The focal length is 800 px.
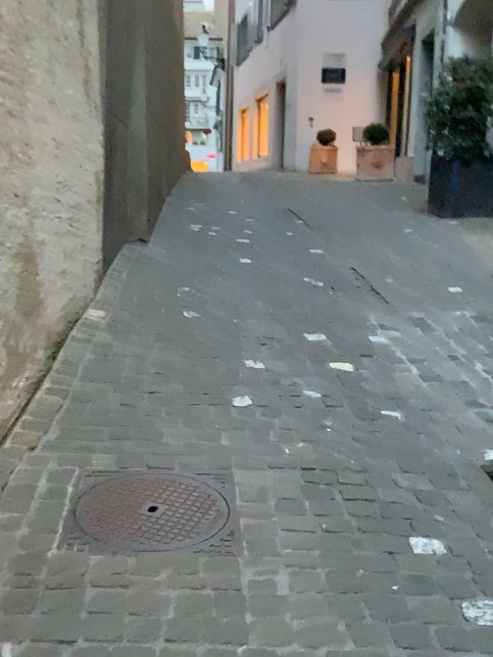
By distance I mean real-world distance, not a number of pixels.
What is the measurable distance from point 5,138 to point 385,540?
1.74m

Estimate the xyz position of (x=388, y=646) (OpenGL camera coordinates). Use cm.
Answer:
(33, -73, -187)

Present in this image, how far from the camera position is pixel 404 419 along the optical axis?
127 inches

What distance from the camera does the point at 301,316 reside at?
14.8 ft

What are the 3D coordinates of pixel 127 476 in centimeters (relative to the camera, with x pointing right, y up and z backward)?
(-39, -48, -264)

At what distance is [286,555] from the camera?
2222 millimetres

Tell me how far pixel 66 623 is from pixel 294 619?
54 cm

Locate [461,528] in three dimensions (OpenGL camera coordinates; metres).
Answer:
(0.64, -0.59, -2.42)

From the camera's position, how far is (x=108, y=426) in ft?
9.76

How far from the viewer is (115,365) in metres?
3.57

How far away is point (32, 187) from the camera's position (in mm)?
3041

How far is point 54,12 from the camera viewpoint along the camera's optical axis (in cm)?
359

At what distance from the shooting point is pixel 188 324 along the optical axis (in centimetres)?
423

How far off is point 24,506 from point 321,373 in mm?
1649

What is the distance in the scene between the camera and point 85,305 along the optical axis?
4.36m
